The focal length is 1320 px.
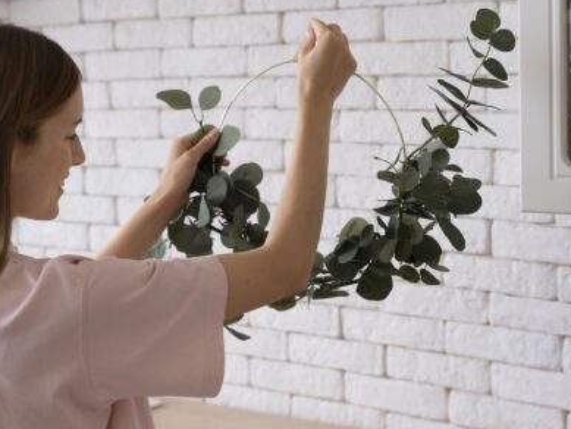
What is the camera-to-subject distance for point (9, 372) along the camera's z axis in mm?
1511

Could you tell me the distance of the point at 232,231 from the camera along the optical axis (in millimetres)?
1812

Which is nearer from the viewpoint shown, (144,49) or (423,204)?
(423,204)

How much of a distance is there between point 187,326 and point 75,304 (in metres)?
0.13

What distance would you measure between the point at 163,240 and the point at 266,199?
61cm

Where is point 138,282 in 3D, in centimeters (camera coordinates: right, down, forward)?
(-17, 8, 152)

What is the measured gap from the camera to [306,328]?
2573 mm

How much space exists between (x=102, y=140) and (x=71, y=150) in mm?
1219

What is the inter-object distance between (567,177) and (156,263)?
65 cm

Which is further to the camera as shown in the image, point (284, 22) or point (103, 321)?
point (284, 22)

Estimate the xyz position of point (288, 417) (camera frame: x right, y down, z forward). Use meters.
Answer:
(0.01, 0.40, 2.61)

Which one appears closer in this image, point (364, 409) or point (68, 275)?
point (68, 275)

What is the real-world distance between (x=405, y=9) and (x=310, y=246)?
2.88 feet

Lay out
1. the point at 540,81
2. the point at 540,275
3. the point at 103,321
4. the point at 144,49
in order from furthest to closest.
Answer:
the point at 144,49 > the point at 540,275 > the point at 540,81 > the point at 103,321

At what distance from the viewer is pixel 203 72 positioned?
2.64 metres

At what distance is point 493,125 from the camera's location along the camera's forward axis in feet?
7.46

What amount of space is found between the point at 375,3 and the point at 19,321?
1.12m

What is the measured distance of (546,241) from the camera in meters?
2.24

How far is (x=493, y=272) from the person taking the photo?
231 centimetres

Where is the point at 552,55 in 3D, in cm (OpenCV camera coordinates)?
(37, -22, 185)

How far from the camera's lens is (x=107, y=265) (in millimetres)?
1533

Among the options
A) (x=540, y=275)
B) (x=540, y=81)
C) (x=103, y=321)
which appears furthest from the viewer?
(x=540, y=275)

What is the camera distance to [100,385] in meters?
1.52
